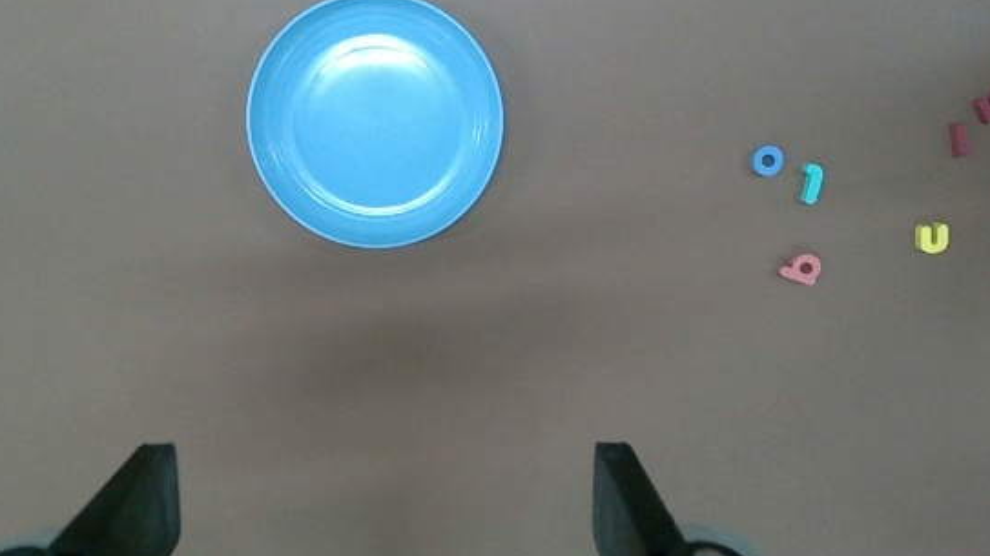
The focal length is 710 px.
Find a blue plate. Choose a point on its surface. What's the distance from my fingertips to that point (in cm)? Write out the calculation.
Where the fingertips would meet: pixel (387, 459), depth ≈ 16.4 cm
Blue plate: pixel (376, 106), depth ≈ 56.2 cm
Ahead = object depth - fingertip depth = 56.2 - 16.4 = 39.8 cm
Right of the fingertips ≈ -3.4 cm
Down from the fingertips ≈ -13.0 cm
Distance = √(ahead² + right² + down²) = √(39.8² + (-3.4)² + (-13.0)²) = 42.0 cm
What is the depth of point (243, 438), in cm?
60.6
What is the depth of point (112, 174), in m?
0.569
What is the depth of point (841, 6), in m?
0.563
